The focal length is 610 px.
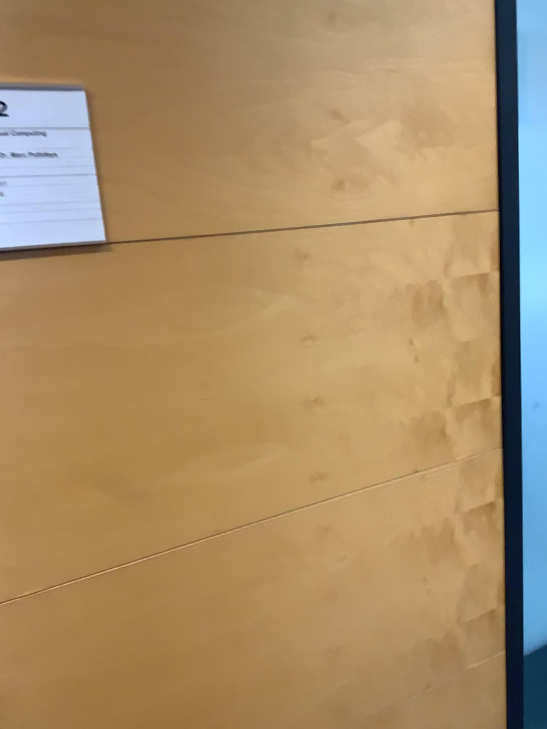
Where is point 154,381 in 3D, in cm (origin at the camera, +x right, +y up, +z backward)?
(-19, -4, -95)

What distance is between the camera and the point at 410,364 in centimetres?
118

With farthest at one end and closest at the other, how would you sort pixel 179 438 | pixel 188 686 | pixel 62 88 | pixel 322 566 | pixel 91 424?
pixel 322 566 > pixel 188 686 > pixel 179 438 > pixel 91 424 > pixel 62 88

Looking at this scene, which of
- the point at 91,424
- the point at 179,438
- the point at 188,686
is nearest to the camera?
the point at 91,424

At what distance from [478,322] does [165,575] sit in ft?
2.57

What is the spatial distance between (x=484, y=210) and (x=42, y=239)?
0.84 metres

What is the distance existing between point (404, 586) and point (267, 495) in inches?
15.7

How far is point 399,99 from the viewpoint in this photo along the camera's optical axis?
1.08 meters

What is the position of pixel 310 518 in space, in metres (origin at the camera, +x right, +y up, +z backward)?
(0.07, -0.30, -1.12)

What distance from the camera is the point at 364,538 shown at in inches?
46.5

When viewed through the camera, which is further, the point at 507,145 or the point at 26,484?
the point at 507,145

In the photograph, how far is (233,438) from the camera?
103 cm

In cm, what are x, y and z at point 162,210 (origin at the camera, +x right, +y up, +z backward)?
(-17, 22, -92)

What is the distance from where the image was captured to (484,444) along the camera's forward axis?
1.30 meters

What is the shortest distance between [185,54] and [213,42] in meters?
0.05

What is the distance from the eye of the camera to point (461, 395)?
1.25 metres

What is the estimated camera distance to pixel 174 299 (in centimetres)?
94

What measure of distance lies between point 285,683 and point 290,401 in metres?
0.54

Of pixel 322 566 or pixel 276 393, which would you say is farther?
pixel 322 566

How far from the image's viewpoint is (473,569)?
52.3 inches

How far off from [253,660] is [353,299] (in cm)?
68

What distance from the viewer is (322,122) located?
1.02 meters

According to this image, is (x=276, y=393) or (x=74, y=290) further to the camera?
(x=276, y=393)
